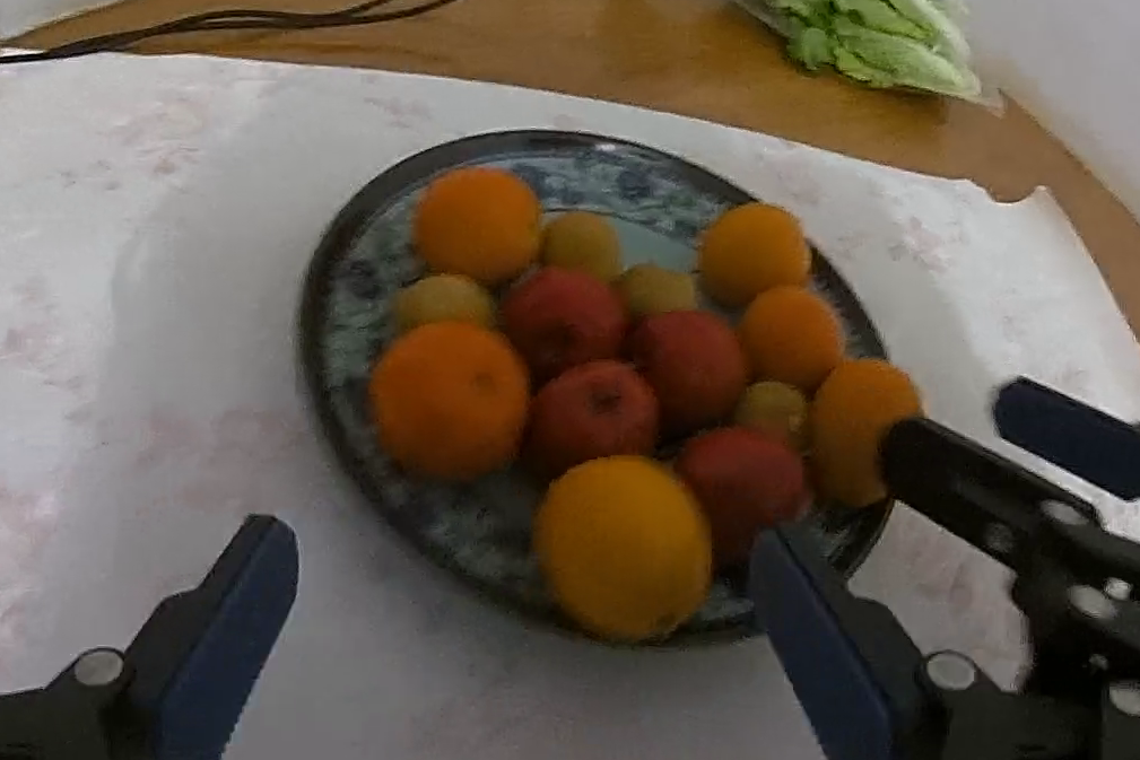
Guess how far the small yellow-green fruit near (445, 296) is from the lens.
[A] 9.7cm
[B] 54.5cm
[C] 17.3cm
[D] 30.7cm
C

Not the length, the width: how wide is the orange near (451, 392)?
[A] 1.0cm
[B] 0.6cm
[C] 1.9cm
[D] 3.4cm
D

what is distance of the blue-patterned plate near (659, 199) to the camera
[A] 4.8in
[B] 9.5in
B

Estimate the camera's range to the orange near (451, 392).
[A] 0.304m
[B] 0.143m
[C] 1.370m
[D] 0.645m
B

